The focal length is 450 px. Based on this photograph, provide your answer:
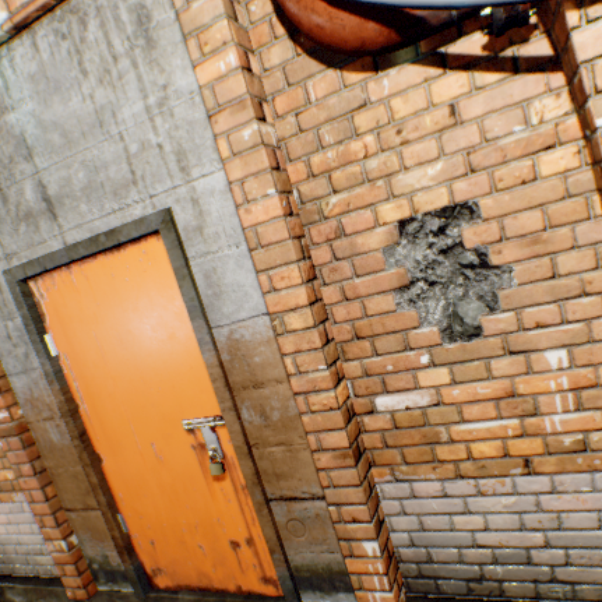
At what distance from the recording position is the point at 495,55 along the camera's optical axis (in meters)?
1.60

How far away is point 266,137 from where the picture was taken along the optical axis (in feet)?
6.22

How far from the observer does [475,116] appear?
1.66 m

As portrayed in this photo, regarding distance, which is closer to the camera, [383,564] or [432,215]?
[432,215]

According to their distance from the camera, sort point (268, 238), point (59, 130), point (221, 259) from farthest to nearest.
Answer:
point (59, 130), point (221, 259), point (268, 238)

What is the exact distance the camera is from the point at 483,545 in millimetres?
1962

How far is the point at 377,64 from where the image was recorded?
1774 millimetres

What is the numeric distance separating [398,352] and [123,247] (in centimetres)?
149

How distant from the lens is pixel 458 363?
73.0 inches

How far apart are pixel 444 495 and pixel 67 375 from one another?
7.43 feet

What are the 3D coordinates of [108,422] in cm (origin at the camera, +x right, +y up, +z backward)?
(-115, -74, -273)

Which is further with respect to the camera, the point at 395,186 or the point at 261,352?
the point at 261,352

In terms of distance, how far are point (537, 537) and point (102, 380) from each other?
2.42 meters

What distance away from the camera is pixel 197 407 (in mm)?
2417

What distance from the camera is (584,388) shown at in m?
1.67

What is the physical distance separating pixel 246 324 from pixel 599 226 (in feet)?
4.95

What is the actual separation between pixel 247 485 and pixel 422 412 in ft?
3.34

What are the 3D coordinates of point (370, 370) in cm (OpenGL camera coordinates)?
(33, -33, -203)

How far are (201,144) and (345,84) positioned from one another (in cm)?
67

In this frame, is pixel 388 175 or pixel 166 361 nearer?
pixel 388 175

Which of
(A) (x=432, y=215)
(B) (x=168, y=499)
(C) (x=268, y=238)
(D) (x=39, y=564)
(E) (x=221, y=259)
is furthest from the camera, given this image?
(D) (x=39, y=564)

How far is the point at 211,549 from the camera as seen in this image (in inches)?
103

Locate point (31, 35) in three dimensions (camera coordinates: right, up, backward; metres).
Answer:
(-1.26, 1.24, -2.32)
